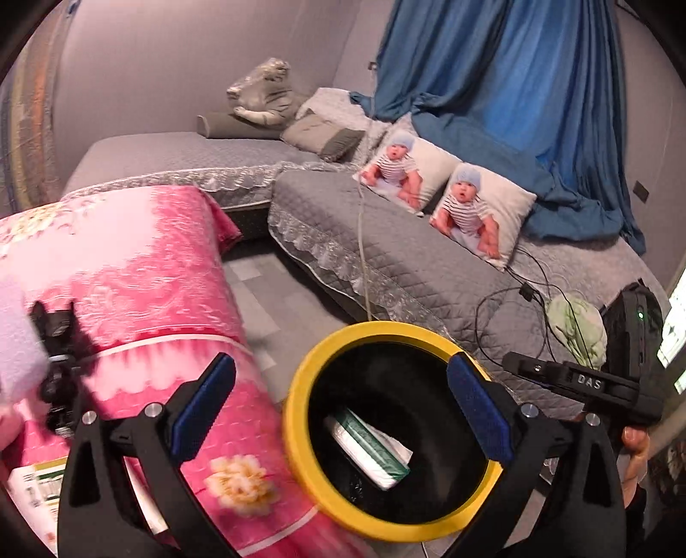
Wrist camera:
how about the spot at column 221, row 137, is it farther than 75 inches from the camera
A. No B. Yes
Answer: A.
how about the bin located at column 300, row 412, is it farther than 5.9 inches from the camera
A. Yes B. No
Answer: A.
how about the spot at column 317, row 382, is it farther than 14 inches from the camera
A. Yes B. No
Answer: B.
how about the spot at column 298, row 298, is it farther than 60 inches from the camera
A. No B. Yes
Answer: A.
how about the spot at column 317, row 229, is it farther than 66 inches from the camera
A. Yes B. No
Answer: B.
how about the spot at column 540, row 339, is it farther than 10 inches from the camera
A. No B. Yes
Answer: B.
